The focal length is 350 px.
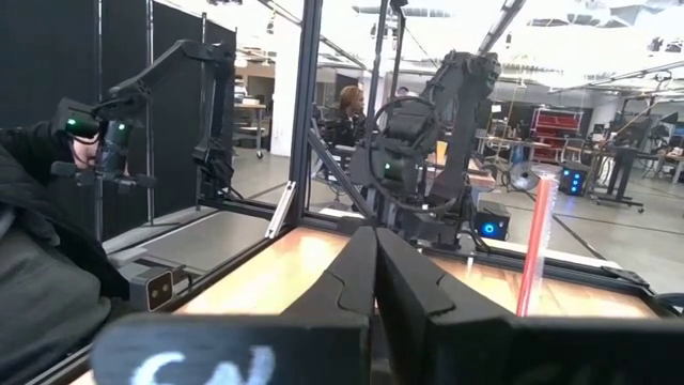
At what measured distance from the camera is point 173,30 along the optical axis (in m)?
2.61

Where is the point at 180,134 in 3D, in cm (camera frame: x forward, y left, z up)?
(284.5, 132.5, 46.6)

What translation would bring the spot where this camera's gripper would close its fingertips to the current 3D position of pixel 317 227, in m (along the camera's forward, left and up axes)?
(0.714, 0.065, -0.068)

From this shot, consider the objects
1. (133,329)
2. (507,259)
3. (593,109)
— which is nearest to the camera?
(133,329)

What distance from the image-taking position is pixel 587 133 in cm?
420.0

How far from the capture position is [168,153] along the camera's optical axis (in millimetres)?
2741

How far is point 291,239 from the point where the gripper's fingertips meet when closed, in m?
0.65

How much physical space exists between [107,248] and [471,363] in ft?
8.84

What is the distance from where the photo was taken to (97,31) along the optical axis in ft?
6.75

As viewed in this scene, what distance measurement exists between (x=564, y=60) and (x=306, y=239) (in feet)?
15.05

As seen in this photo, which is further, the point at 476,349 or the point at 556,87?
the point at 556,87

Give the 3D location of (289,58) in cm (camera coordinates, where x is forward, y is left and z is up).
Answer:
(447.5, 66.9, 171.4)

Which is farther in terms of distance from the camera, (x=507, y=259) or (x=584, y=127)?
(x=584, y=127)

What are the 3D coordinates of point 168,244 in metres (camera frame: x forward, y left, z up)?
(2.401, 1.201, -0.374)

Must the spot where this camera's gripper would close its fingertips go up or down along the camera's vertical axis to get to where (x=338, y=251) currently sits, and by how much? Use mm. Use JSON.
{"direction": "down", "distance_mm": 107}

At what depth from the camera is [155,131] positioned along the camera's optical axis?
257.7 cm

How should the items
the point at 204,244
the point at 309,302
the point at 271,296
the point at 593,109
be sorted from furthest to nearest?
the point at 593,109, the point at 204,244, the point at 271,296, the point at 309,302

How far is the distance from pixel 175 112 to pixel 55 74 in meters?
0.91

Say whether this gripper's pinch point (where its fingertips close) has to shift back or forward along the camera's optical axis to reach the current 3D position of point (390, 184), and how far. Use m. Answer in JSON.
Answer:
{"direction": "forward", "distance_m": 0.446}

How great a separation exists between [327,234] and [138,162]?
222.5cm

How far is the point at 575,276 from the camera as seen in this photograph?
2.216ft

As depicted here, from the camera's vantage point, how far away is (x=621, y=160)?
417.8cm

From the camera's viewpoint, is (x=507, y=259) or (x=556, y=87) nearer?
(x=507, y=259)

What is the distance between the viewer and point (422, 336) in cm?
6.1

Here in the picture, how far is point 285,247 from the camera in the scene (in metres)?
0.70

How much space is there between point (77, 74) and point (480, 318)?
2.57 m

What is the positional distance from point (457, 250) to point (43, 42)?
2.29 m
